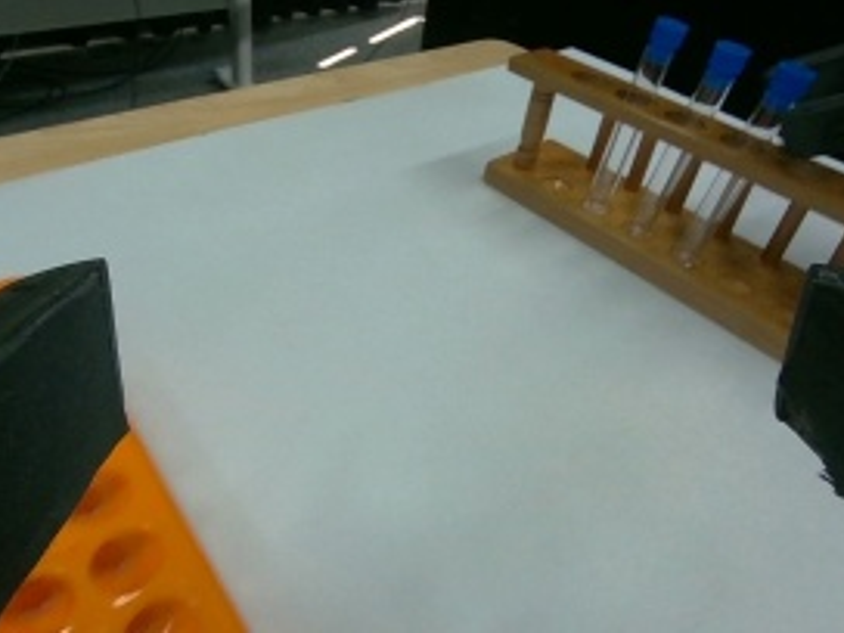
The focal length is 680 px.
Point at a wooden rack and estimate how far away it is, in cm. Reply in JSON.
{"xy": [743, 283], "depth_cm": 35.6}
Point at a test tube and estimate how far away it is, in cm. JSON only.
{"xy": [671, 29], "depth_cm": 33.8}
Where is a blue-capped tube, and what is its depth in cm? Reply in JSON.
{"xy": [792, 76], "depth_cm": 30.1}
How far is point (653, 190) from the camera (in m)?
0.446
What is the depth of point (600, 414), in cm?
29.3
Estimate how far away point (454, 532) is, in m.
0.241
